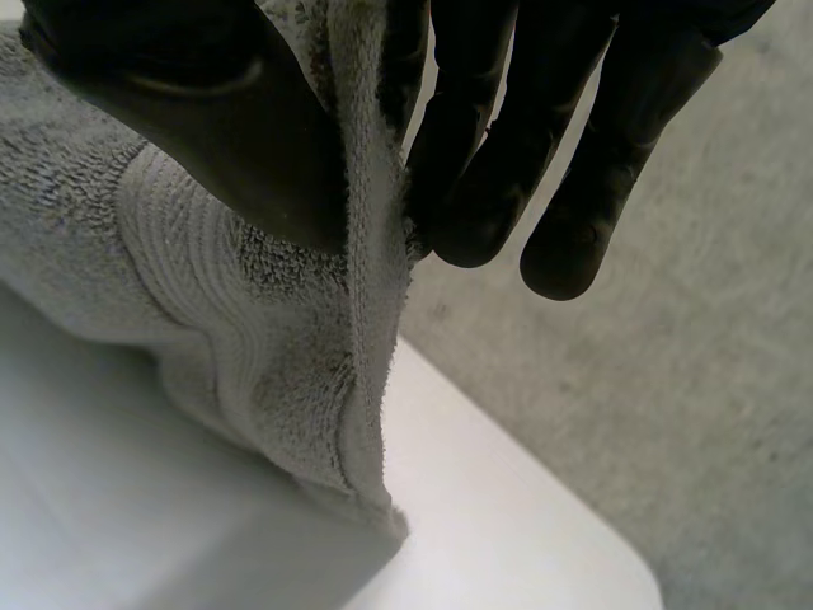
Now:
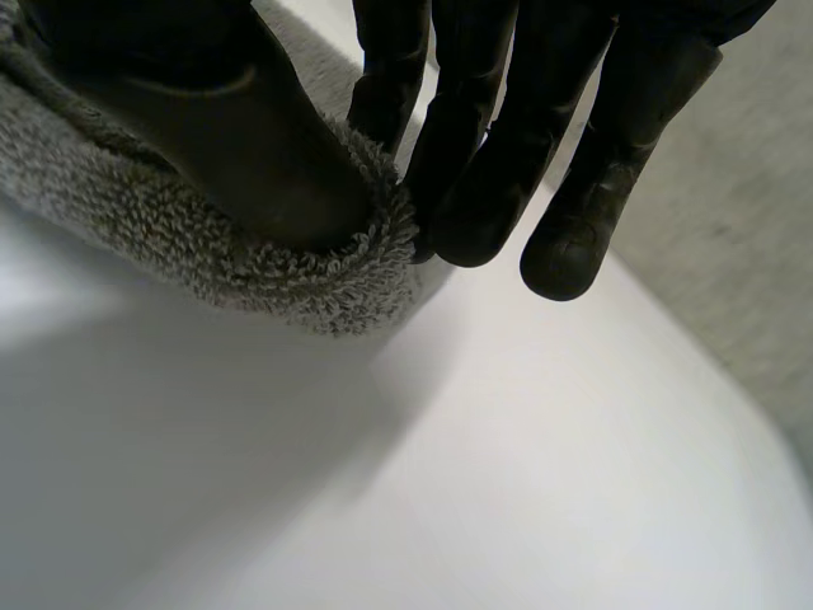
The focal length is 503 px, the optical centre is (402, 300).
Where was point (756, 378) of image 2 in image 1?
[621, 514]
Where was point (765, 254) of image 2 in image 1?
[602, 404]
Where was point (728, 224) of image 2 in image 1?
[569, 381]
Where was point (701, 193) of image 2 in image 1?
[544, 357]
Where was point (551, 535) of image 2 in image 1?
out of view
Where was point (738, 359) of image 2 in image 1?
[603, 497]
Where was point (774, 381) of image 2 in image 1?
[636, 516]
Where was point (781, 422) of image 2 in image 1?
[651, 554]
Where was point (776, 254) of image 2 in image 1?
[610, 404]
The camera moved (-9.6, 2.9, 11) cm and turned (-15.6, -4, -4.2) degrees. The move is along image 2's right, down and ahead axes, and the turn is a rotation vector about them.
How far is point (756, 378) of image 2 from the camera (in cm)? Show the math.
Match in image 1: (621, 514)
Lens distortion: small
Corrected for the turn = (621, 514) rotated by (15.6, 4, 4.2) degrees = (634, 385)
Parallax in x = 634 - 756 = -122 px
Pixels from centre = 634 - 402 = 232 px
Depth = (focal length × move right - pixels from centre × move ahead) / parallax = (503 × (-9.6) - 232 × 11) / (-122) = (-4828.8 - 2552) / (-122) = -7380.8 / (-122) = 60.5 cm
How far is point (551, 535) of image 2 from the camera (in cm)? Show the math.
Match in image 1: out of view, so can't triangulate
Depth by eye ≈ 22.1 cm
